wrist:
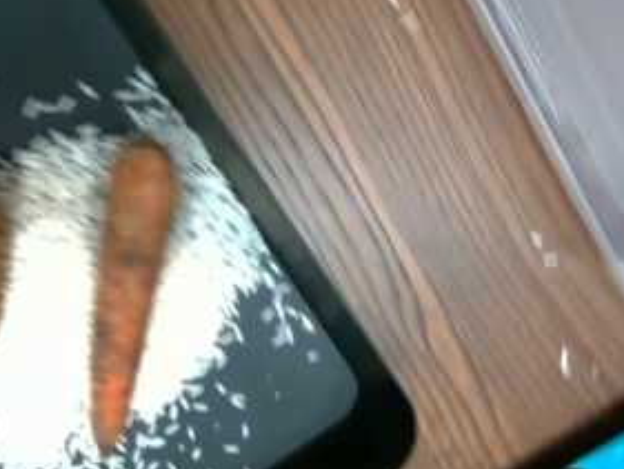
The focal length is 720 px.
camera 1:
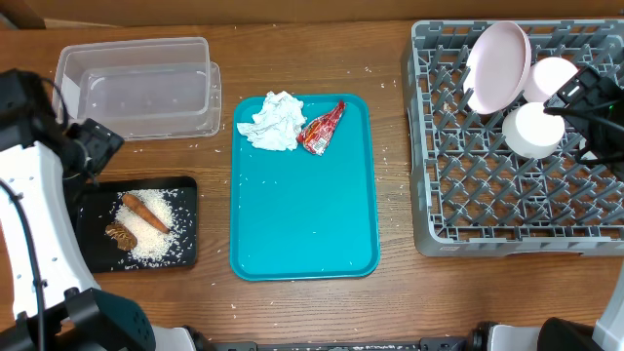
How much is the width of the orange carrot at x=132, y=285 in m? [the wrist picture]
0.021 m.
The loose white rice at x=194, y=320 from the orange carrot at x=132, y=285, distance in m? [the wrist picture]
0.040 m.
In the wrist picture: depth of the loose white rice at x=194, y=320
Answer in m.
0.293 m.
